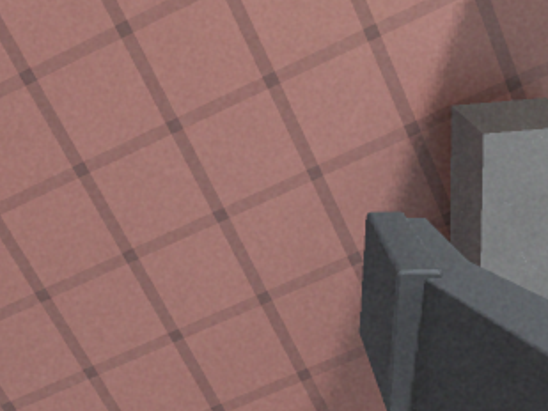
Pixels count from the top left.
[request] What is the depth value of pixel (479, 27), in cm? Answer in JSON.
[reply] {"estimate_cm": 35.1}
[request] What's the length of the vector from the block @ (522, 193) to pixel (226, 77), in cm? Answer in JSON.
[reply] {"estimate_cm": 13.4}
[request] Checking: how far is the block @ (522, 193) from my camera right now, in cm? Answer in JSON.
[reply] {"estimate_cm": 32.8}
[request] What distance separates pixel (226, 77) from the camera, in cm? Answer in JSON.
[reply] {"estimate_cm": 35.2}
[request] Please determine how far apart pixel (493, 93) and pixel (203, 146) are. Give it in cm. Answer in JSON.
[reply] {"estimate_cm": 13.3}
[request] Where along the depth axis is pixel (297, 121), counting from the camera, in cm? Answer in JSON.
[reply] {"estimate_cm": 36.1}
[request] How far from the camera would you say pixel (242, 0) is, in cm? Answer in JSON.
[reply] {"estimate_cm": 34.0}
